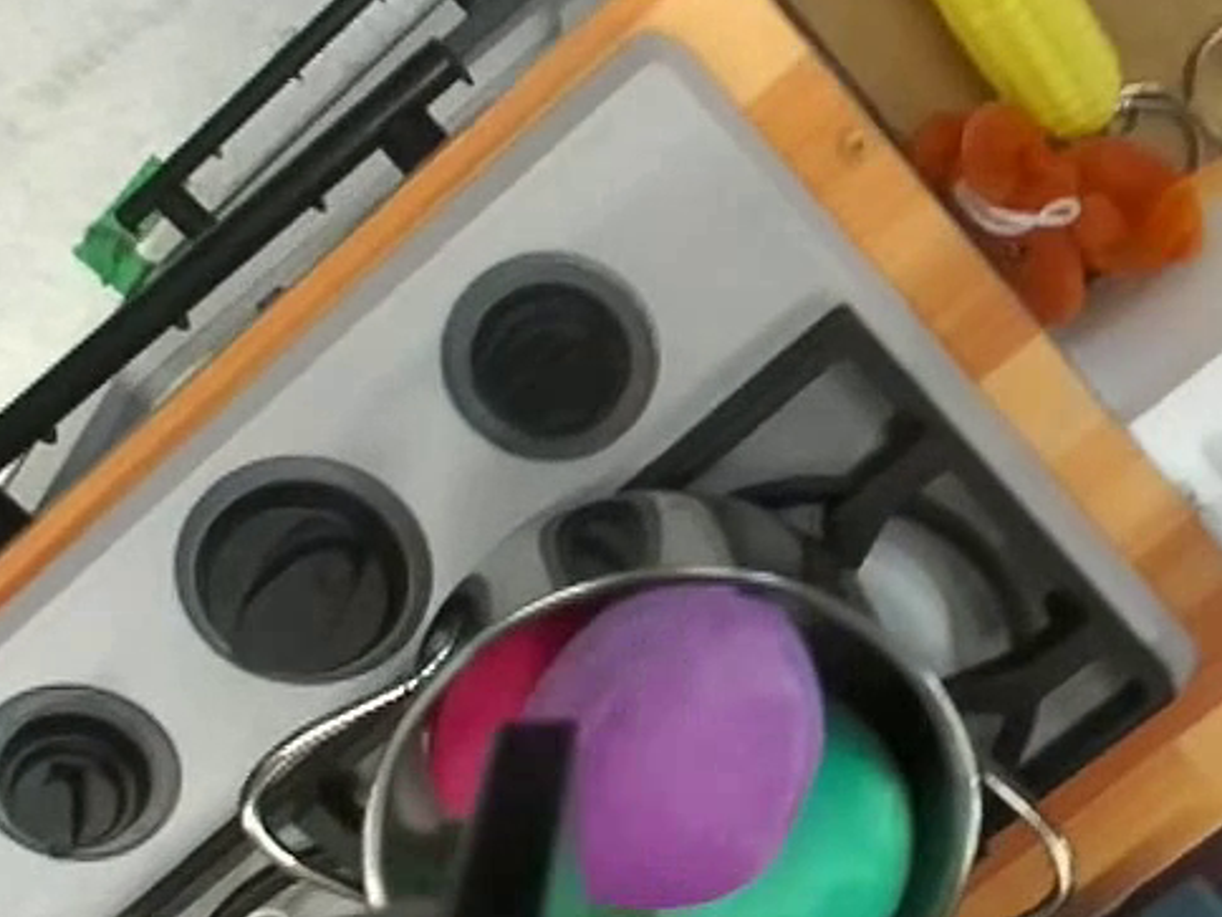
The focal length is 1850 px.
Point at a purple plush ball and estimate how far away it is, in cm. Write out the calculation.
Pixel: (680, 688)
Opposite edges: (634, 598), (738, 888)
Size in pixels = sqrt((738 - 634)^2 + (888 - 598)^2) = 308 px
Real size ≈ 5.7 cm
Distance from the camera = focal length * real size / size in pixels = 1850 * 5.7 / 308 = 34.2 cm
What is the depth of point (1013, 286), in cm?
46.1
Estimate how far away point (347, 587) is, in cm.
40.7
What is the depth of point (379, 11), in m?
0.771
